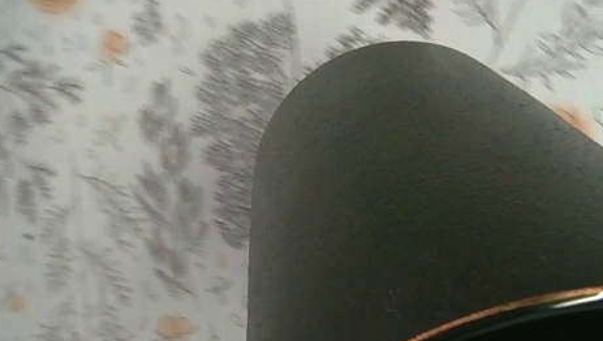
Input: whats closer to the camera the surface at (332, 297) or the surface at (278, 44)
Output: surface at (332, 297)
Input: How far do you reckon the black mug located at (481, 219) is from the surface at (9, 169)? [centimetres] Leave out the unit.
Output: 28.9
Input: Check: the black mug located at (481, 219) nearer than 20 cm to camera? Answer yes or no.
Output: Yes.
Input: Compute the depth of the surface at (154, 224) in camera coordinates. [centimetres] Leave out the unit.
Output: 27.4
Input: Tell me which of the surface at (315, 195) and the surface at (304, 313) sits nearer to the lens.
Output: surface at (304, 313)
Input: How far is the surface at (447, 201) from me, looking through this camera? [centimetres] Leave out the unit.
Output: 8.0
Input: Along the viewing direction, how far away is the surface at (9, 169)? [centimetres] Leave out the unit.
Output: 29.7
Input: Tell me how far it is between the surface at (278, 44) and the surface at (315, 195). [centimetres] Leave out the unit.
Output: 17.0
